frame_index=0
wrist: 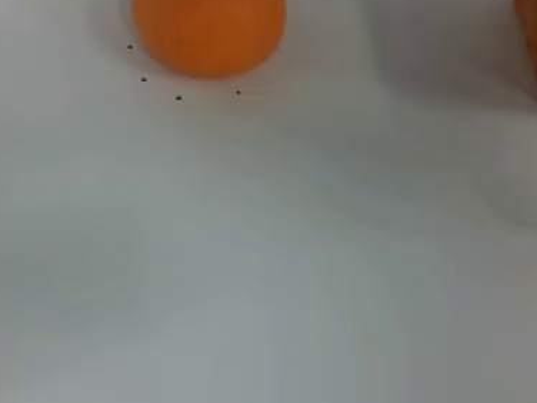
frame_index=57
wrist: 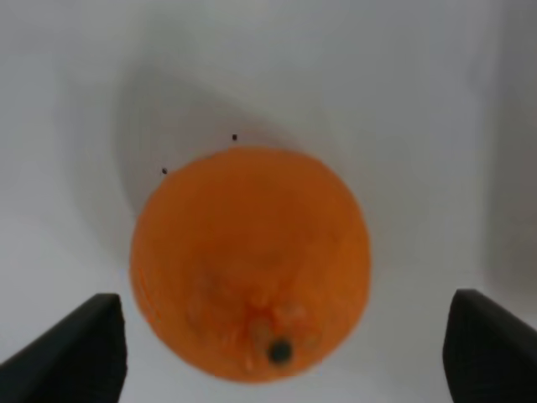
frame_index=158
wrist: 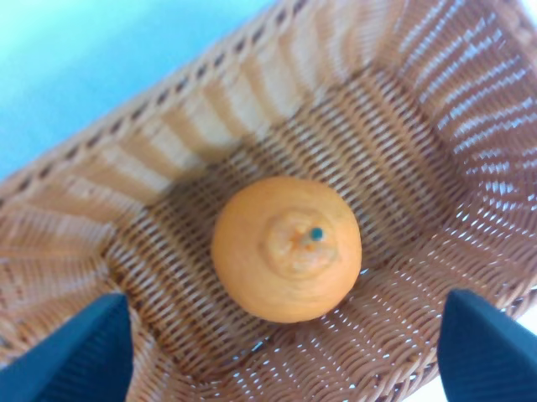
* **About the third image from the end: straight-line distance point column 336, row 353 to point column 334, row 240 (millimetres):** 62
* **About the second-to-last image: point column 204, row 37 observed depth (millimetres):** 212
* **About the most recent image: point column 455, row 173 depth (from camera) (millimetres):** 322
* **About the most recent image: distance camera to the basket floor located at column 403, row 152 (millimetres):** 320
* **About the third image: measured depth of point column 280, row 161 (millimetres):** 317
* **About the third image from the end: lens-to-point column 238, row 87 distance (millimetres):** 491
